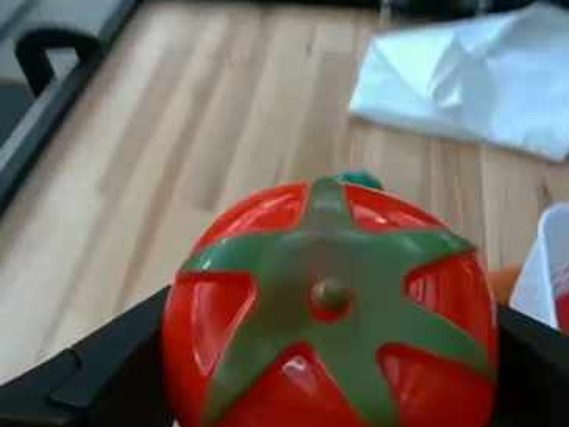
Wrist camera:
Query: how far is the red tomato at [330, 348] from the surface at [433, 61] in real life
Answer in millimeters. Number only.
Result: 486
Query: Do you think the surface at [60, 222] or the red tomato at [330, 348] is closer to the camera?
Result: red tomato at [330, 348]
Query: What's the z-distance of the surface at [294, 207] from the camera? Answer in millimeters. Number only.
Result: 87
